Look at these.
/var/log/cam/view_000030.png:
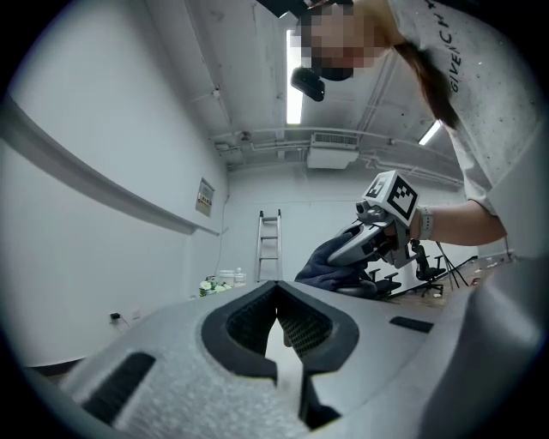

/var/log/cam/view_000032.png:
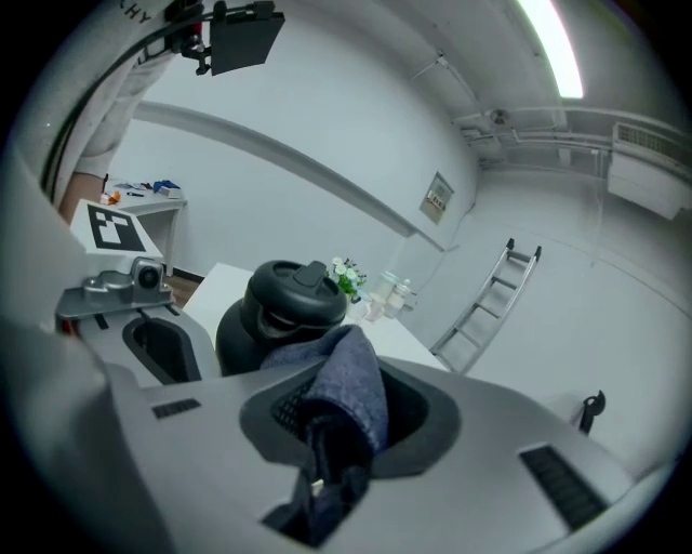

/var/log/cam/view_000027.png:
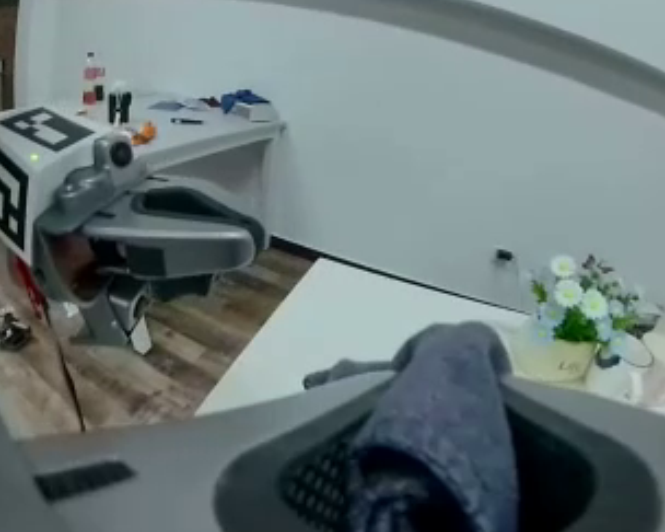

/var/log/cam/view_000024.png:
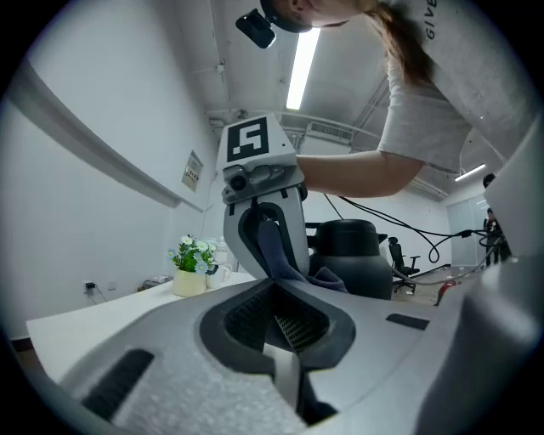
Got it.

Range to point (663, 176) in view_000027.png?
roughly 0.97 metres
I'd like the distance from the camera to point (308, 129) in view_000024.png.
roughly 2.04 metres
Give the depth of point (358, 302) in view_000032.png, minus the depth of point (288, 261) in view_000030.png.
-1.62 metres
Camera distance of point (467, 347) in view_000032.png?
roughly 1.56 metres
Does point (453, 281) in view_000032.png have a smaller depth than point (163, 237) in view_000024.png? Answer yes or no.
no
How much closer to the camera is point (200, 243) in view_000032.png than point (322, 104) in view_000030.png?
0.52 metres
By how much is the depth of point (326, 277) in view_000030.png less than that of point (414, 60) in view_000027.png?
1.08 metres
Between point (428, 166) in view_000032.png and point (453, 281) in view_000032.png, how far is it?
roughly 1.51 metres
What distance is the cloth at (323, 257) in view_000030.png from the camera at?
roughly 0.20 metres
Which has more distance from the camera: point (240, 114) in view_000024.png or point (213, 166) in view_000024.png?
point (213, 166) in view_000024.png
